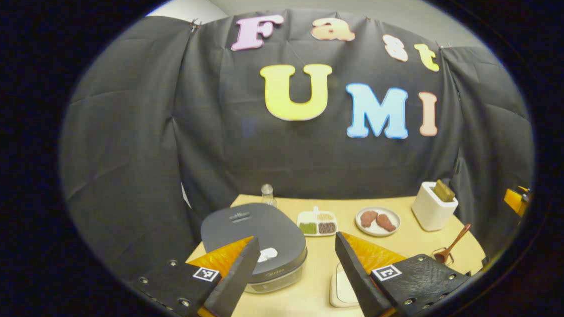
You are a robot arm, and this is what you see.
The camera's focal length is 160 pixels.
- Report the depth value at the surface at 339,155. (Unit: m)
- 0.783 metres
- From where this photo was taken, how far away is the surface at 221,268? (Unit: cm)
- 8.0 centimetres
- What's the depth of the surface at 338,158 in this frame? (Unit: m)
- 0.785 metres
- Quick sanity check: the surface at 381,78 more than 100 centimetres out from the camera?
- no
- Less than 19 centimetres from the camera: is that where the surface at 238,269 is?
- yes
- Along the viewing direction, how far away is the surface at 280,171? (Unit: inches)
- 32.5 inches
